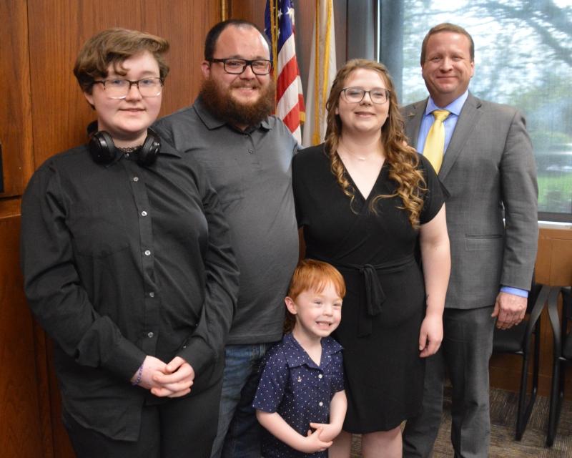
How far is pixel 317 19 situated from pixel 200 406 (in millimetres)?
2562

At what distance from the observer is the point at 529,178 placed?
2125 mm

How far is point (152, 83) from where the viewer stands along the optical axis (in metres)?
1.42

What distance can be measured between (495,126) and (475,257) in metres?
0.51

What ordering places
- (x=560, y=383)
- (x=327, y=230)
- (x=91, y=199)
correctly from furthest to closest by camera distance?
(x=560, y=383) → (x=327, y=230) → (x=91, y=199)

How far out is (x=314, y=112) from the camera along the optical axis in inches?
134

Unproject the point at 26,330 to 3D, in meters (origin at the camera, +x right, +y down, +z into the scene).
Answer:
(-0.75, 0.29, 1.62)

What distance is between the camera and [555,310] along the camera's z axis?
3.01m

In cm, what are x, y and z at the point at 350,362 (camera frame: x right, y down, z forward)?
(22, 46, 192)

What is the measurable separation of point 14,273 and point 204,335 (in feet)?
1.88

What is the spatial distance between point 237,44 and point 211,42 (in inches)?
4.1

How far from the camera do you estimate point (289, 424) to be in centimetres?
185

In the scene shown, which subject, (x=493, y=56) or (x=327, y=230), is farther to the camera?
(x=493, y=56)

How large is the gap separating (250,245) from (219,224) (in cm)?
21

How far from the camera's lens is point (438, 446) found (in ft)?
9.38

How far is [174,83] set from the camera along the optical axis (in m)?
2.26

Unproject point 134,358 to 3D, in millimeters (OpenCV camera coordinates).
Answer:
(-356, 303, 1311)

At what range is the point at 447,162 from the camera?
2.14 m

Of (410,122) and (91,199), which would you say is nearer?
(91,199)

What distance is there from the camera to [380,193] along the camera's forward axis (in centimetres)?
187

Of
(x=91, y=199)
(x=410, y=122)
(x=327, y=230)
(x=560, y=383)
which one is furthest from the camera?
(x=560, y=383)

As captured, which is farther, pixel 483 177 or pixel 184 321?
pixel 483 177

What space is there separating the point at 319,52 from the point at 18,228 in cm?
227
